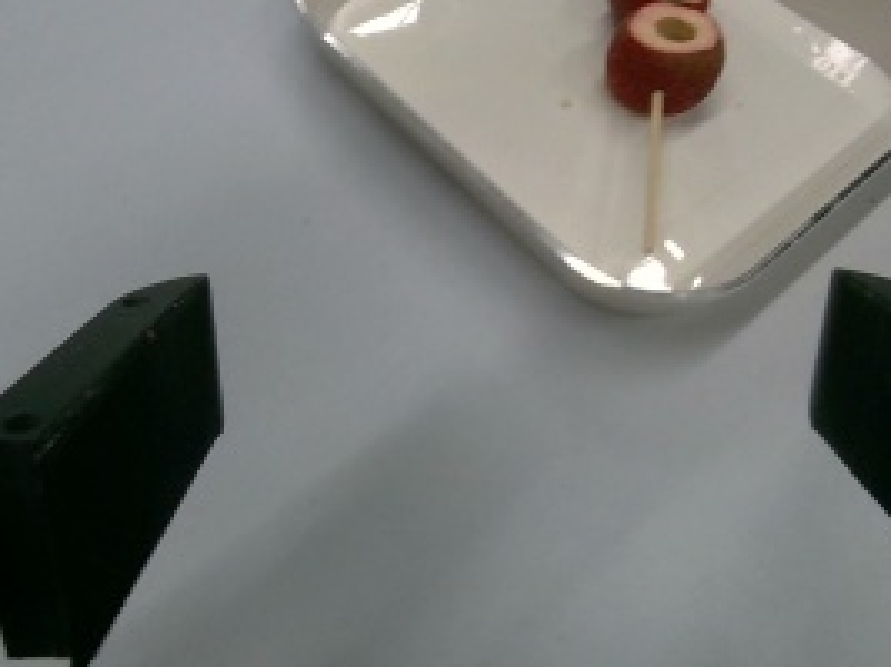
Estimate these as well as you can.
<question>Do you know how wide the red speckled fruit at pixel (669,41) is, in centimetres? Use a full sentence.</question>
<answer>The red speckled fruit at pixel (669,41) has a width of 2.9 centimetres.</answer>
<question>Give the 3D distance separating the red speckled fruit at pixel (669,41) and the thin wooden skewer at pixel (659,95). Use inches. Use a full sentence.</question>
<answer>The segment joining the red speckled fruit at pixel (669,41) and the thin wooden skewer at pixel (659,95) has a length of 0.5 inches.</answer>
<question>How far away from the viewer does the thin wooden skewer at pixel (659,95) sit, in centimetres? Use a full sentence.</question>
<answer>In this image, the depth of the thin wooden skewer at pixel (659,95) is roughly 19.3 centimetres.</answer>
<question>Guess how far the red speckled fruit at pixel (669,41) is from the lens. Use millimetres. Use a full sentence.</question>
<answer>The red speckled fruit at pixel (669,41) lies at roughly 188 millimetres from the camera.</answer>
